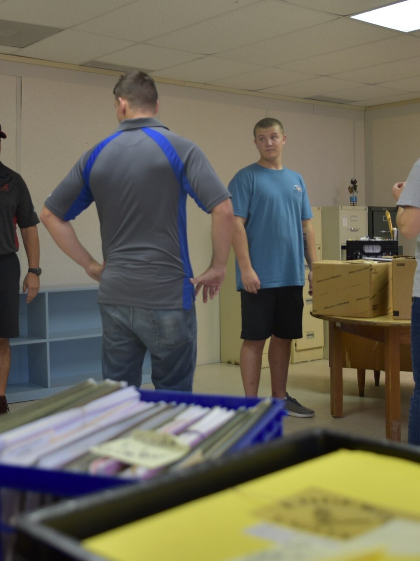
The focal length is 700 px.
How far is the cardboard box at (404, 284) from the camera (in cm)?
354.7
